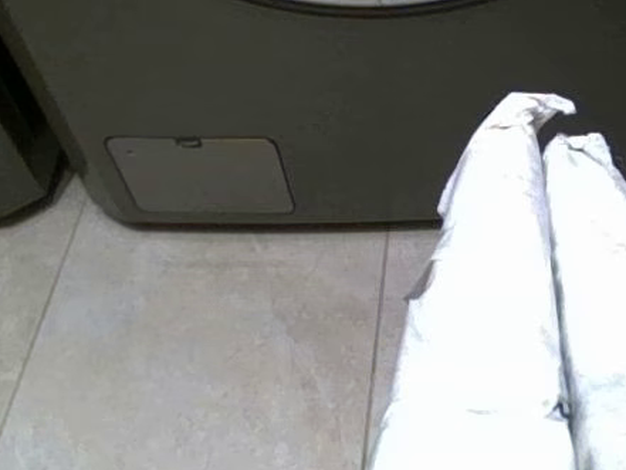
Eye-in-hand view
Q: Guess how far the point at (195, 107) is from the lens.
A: 83.9 centimetres.
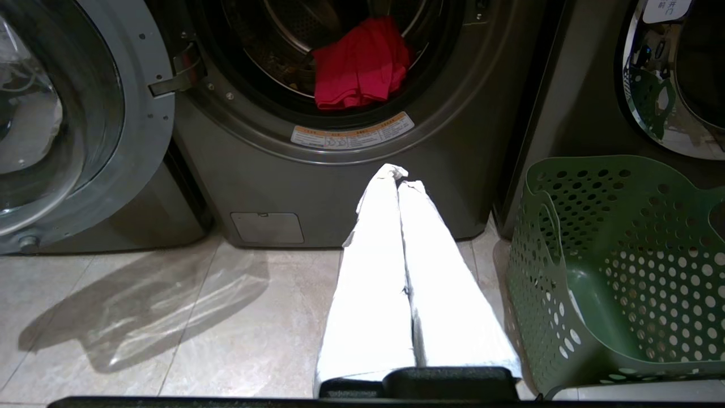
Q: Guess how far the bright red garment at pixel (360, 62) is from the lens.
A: 74.2 centimetres.
